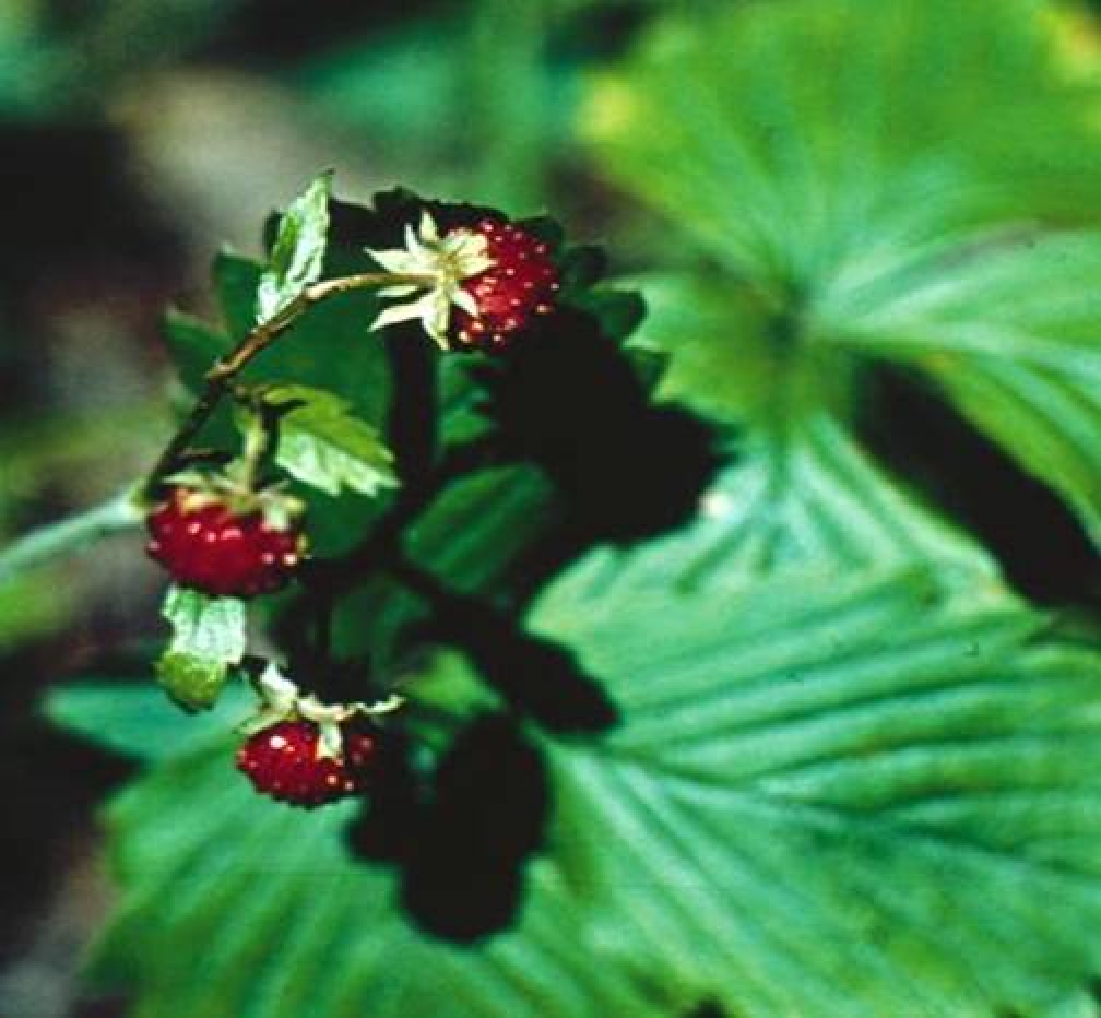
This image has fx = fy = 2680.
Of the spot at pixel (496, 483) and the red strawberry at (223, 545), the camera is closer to the red strawberry at (223, 545).
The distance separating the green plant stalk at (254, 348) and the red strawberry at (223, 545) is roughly 1.5 cm.
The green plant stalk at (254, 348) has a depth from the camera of 19.3 cm.
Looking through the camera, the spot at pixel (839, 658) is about 25.6 cm away.
